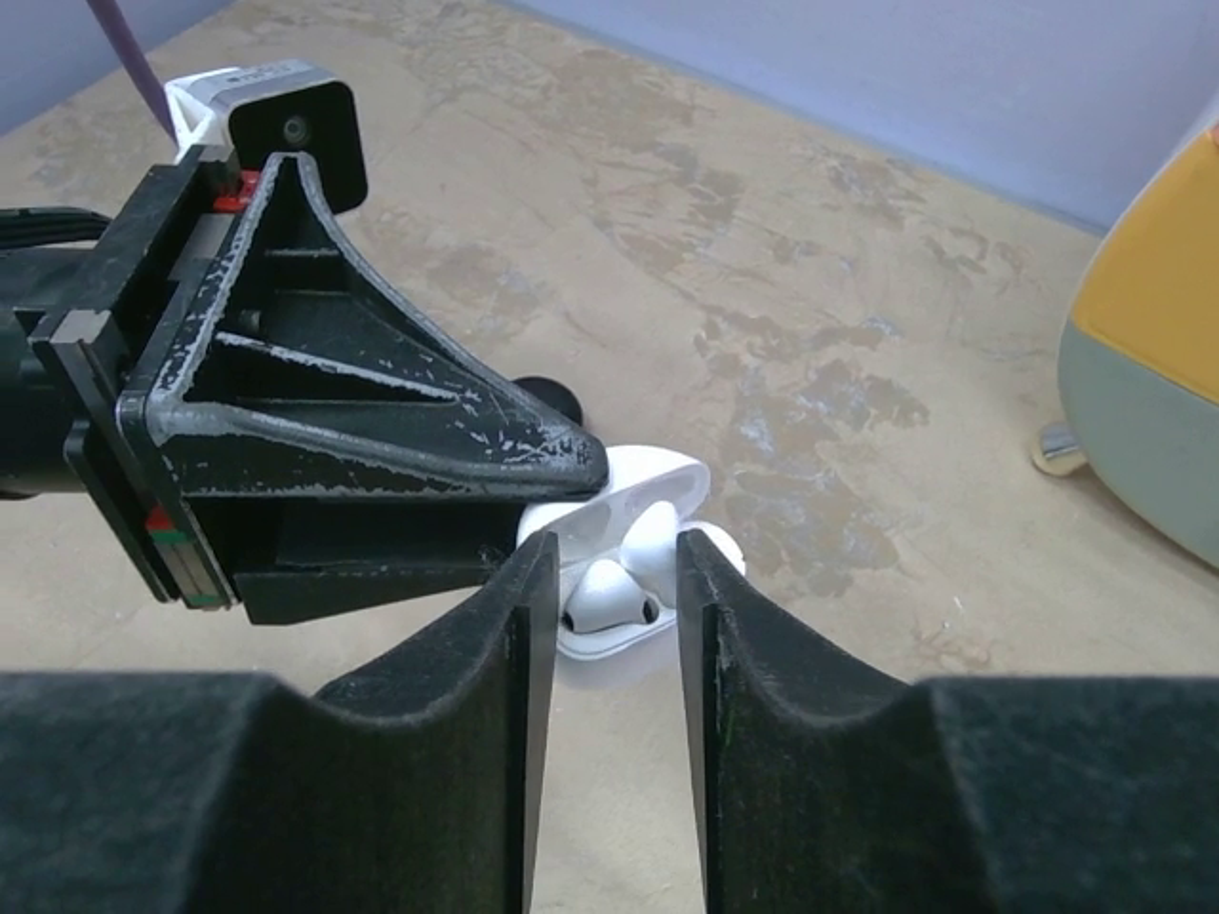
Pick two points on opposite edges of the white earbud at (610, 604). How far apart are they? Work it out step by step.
Actual size: about 1.5 cm
Edge pixels: (582, 633), (634, 581)
Apparent size = sqrt((634 - 582)^2 + (633 - 581)^2) = 74 px
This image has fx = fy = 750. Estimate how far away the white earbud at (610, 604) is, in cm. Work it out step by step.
Distance = focal length * actual size / apparent size = 750 * 1.5 / 74 = 15.2 cm
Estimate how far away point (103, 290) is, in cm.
13.6
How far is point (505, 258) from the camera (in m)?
0.436
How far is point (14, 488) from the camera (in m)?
0.162
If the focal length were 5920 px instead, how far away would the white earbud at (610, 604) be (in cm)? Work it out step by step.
Distance = focal length * actual size / apparent size = 5920 * 1.5 / 74 = 120.0 cm
